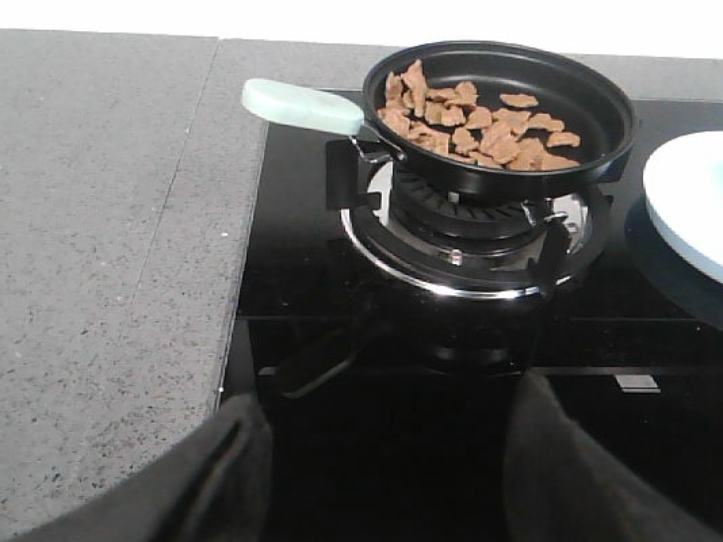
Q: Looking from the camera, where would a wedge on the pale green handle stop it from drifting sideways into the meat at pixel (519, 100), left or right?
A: right
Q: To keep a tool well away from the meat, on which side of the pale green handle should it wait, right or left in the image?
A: left
